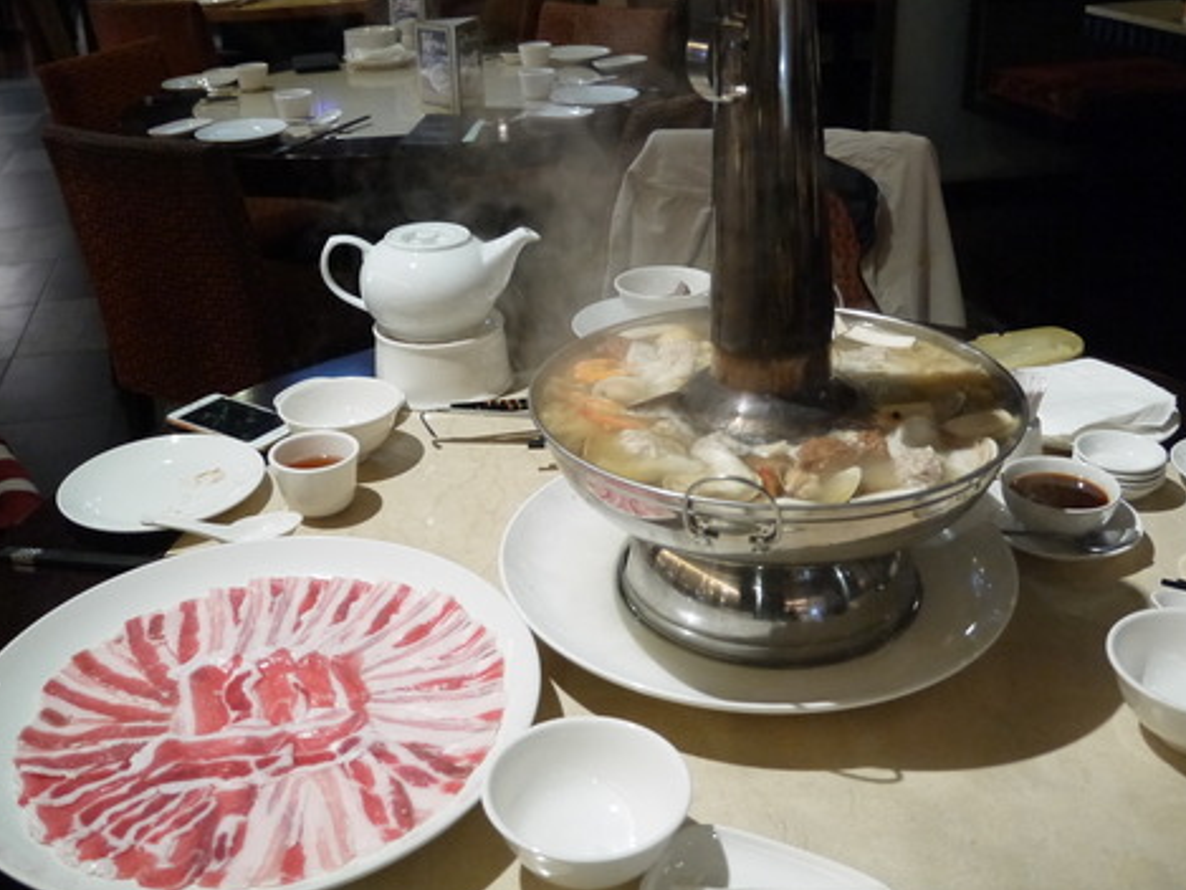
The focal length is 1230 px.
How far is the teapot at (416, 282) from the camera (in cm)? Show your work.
Opposite edges: (326, 241), (539, 240)
Real size ~ 22.1 cm
Apparent size = sqrt((539 - 326)**2 + (241 - 240)**2) = 213 px
Depth = focal length * real size / apparent size = 1230 * 22.1 / 213 = 127.6 cm
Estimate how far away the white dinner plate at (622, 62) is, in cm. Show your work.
Opposite edges: (590, 65), (647, 58)
Real size ~ 13.4 cm
Apparent size = sqrt((647 - 590)**2 + (65 - 58)**2) = 57 px
Depth = focal length * real size / apparent size = 1230 * 13.4 / 57 = 289.2 cm
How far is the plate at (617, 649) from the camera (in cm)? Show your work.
Opposite edges: (499, 577), (1015, 613)
Real size ~ 37.5 cm
Apparent size = sqrt((1015 - 499)**2 + (613 - 577)**2) = 517 px
Depth = focal length * real size / apparent size = 1230 * 37.5 / 517 = 89.2 cm
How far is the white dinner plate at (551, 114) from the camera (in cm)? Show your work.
Opposite edges: (521, 112), (594, 115)
Real size ~ 14.3 cm
Apparent size = sqrt((594 - 521)**2 + (115 - 112)**2) = 73 px
Depth = focal length * real size / apparent size = 1230 * 14.3 / 73 = 240.9 cm
